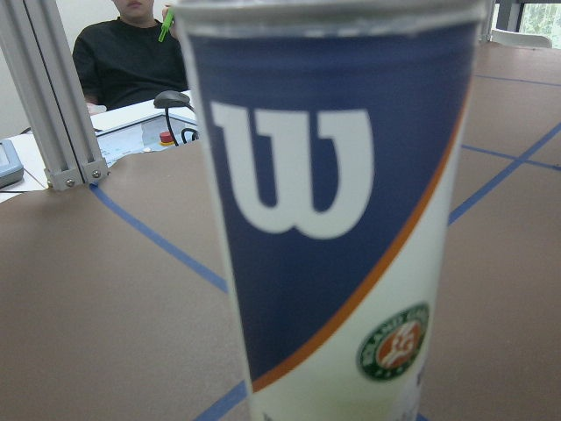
- closer to viewer the surface at (x=222, y=285) vs the surface at (x=504, y=315): surface at (x=504, y=315)
- camera range gap the surface at (x=20, y=219) over the surface at (x=506, y=307) (millimeters): 157
- the surface at (x=535, y=188) camera range (millimeters): 449
- point-to-point distance the surface at (x=20, y=219)–the surface at (x=507, y=251) (millimeters): 501
